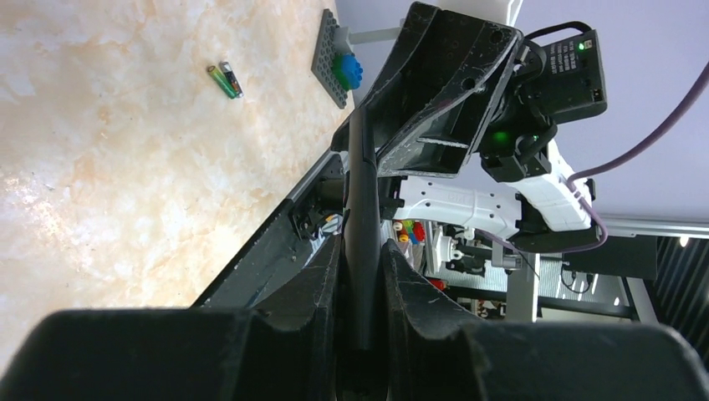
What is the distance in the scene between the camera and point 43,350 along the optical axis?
3.2cm

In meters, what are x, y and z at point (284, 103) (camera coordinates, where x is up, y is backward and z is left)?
(0.145, -0.538, 0.113)

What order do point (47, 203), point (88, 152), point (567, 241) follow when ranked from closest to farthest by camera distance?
point (47, 203) < point (88, 152) < point (567, 241)

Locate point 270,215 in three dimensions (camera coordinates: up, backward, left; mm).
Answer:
(-22, -519, 129)

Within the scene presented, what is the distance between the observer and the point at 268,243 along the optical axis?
512 mm

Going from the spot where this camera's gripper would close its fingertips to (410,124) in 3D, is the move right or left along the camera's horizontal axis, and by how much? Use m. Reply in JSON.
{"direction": "right", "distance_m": 0.030}

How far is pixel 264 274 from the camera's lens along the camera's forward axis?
0.50 meters

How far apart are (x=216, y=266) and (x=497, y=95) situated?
1.146 ft

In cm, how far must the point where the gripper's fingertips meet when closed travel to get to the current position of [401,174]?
9.3

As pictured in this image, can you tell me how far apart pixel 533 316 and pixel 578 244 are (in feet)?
1.97

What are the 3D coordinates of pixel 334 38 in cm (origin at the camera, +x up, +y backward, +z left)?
(29.7, -65.6, 4.7)

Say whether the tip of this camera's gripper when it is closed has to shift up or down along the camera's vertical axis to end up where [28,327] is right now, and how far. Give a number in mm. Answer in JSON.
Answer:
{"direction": "down", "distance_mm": 70}

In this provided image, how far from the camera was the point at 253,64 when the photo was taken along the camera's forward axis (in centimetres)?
46.8

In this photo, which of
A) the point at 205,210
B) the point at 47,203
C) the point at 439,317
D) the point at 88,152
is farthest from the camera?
the point at 205,210

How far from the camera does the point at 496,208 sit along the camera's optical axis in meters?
0.56

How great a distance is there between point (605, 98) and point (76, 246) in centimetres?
42.5

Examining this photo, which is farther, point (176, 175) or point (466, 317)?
point (176, 175)

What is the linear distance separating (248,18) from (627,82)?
670 mm

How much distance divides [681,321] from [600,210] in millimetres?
4026

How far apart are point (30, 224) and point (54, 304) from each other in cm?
6.3

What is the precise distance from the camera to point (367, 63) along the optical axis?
79.3 cm

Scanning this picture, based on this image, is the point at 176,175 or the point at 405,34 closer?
the point at 405,34

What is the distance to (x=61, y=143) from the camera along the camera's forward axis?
0.27m

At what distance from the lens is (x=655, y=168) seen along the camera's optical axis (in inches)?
29.18

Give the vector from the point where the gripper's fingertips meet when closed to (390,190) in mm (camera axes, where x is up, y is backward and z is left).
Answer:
(35, -427, -47)

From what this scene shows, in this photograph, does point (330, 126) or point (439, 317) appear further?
point (330, 126)

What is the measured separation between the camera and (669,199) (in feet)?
2.54
